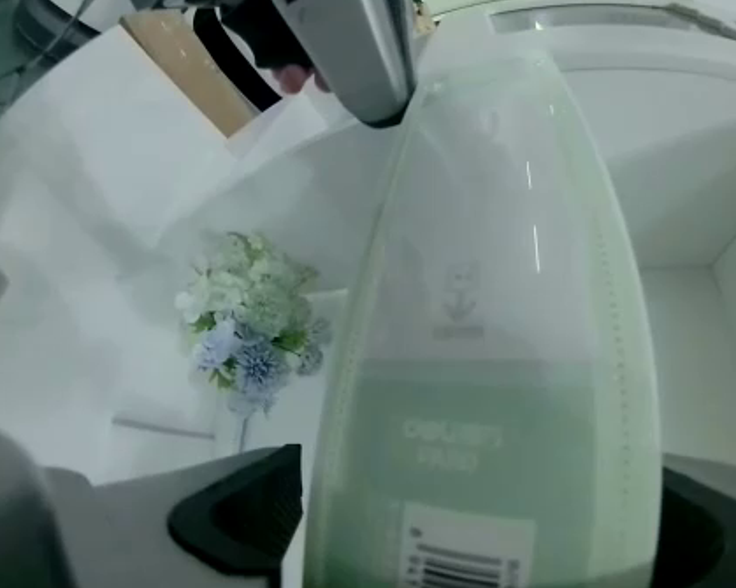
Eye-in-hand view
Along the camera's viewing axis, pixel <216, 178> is 540 mm out.
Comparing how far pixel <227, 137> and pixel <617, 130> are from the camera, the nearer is pixel <617, 130>.
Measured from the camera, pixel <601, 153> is 137 mm away.
